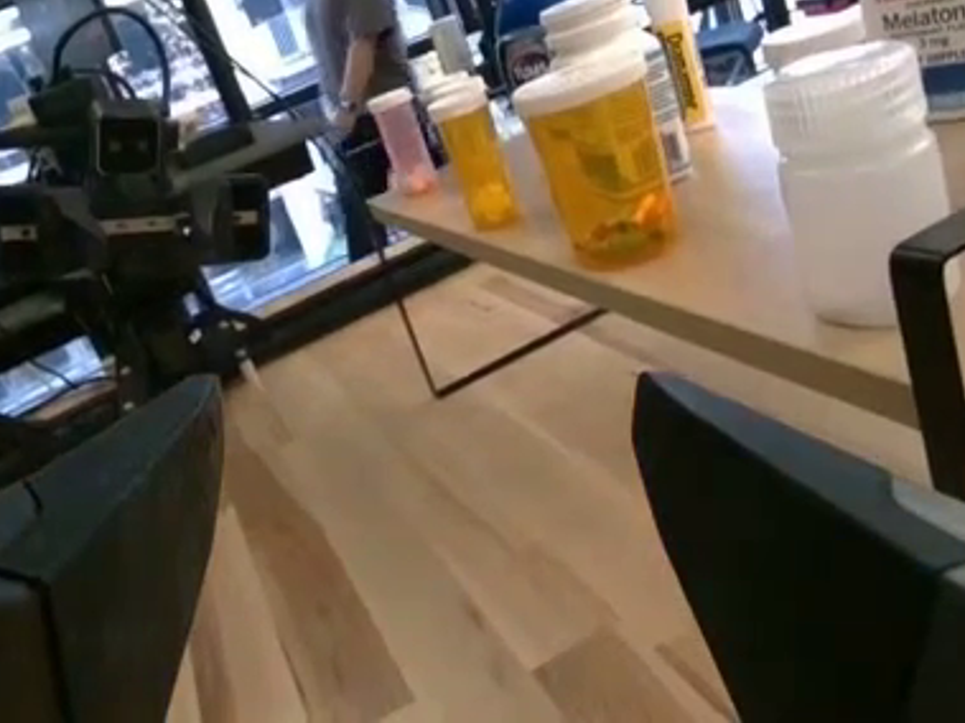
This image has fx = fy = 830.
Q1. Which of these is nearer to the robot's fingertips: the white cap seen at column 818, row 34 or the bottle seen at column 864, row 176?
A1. the bottle

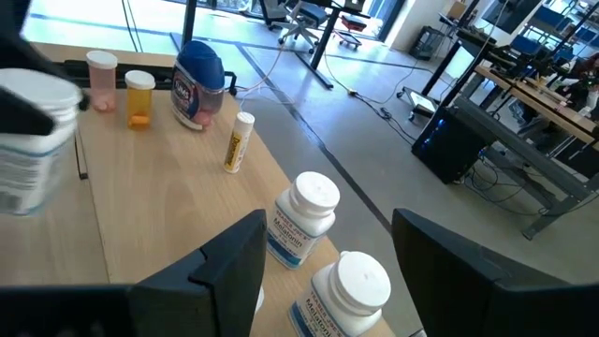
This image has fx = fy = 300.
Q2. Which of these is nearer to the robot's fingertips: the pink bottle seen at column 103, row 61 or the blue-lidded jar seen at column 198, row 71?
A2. the blue-lidded jar

